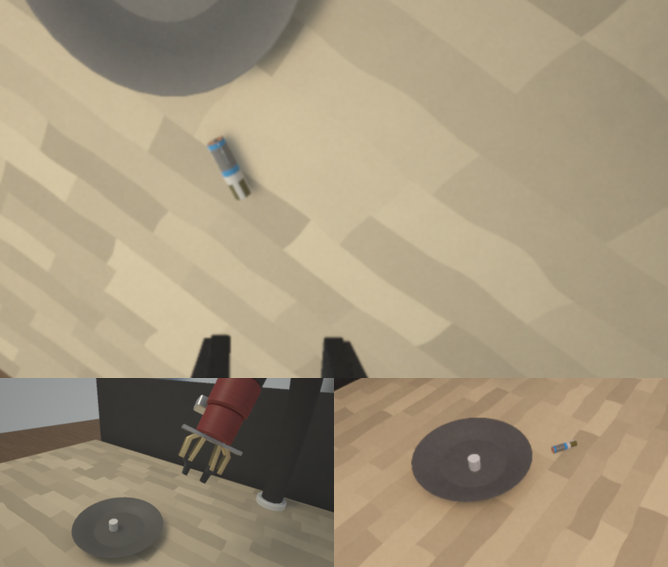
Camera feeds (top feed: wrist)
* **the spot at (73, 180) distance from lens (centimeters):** 42.2
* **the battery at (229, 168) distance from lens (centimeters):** 35.6
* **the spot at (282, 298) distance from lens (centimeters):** 43.8
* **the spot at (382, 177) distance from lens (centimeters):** 34.7
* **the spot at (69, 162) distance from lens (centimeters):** 41.0
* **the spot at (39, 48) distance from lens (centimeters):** 34.9
